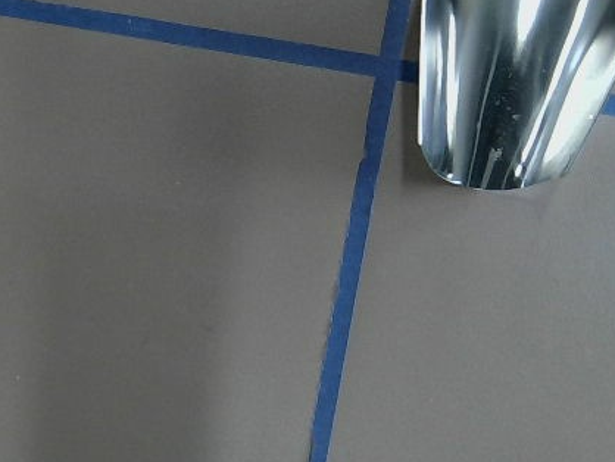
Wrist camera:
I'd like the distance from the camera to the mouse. I can't answer that: there isn't a mouse in the photo.
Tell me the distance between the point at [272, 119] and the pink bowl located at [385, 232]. I can't spot any pink bowl.
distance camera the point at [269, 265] I'd estimate 0.331 m.
